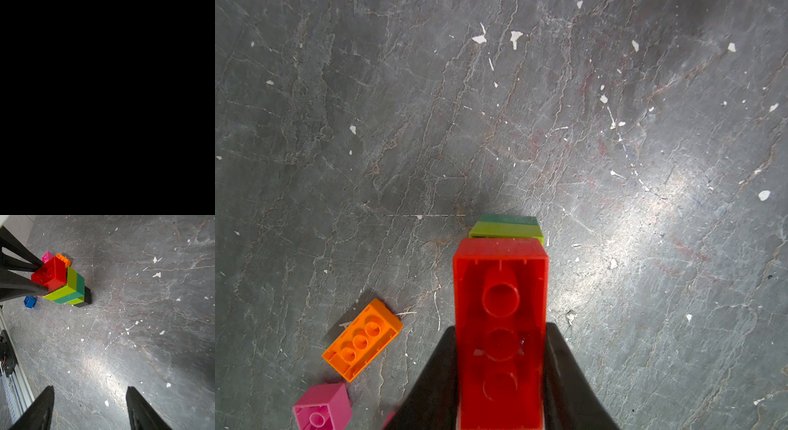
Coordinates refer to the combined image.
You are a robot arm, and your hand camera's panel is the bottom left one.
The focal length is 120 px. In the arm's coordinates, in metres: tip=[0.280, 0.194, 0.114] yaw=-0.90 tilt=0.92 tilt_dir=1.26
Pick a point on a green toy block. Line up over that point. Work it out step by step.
Green toy block: at (69, 289)
Where the gripper would land: (135, 375)
Error right in the picture ≈ -0.064 m
Error up in the picture ≈ 0.116 m
Picture right, in the arm's axes = (cos(yaw), sin(yaw)) = (cos(-0.90), sin(-0.90)) = (0.622, -0.783)
Picture up, in the arm's axes = (-sin(yaw), cos(yaw)) = (0.783, 0.622)
Move = error right * picture right + error up * picture up = -0.064 * (0.622, -0.783) + 0.116 * (0.783, 0.622) = (0.051, 0.122) m
Target = tip + move = (0.280, 0.194) + (0.051, 0.122) = (0.331, 0.316) m
Length of the move = sqrt(0.051^2 + 0.122^2) = 0.132 m
Already lined up (within 0.02 m)? 0.132 >= 0.02, so no
